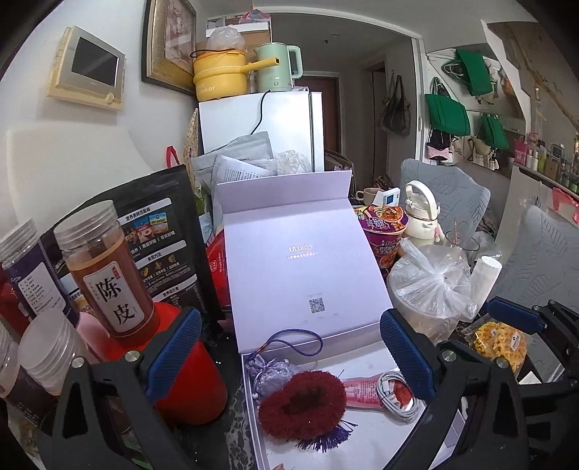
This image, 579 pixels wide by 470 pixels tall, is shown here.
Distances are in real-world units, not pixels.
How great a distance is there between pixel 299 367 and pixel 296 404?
3.59 inches

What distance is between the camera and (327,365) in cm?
28.3

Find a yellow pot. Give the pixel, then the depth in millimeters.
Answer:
(221,78), 648 millimeters

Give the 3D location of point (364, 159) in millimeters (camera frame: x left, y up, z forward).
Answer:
(-1126, 1259, 2998)

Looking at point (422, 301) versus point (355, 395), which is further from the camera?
point (422, 301)

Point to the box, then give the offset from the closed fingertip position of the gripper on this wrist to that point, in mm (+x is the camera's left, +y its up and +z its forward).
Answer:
(366, 356), offset (-117, -133, 158)

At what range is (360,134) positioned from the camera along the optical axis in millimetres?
2891

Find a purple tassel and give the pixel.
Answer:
(328, 439)

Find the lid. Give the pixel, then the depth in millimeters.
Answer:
[297, 260], 320 millimeters

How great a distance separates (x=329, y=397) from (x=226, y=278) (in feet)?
0.724

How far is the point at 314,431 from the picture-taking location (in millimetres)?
170

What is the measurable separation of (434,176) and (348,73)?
3151 millimetres

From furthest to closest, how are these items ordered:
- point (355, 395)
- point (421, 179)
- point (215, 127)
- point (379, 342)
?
point (215, 127) → point (421, 179) → point (379, 342) → point (355, 395)

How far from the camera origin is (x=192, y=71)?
25.69 inches

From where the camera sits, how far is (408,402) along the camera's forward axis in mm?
205

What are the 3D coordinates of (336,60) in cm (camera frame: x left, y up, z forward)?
(-65.5, 250.8, 220.6)

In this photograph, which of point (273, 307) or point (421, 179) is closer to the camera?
point (273, 307)

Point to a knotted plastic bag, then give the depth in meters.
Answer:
(431, 286), 0.272 meters

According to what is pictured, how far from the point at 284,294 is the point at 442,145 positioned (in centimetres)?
193.4

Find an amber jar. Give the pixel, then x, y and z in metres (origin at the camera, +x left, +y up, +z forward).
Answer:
(109, 268), at (0.129, -0.017, 0.121)

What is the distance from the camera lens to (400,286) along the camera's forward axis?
29.4 centimetres

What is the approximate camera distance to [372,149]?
2.724 meters

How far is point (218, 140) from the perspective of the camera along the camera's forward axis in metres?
0.804
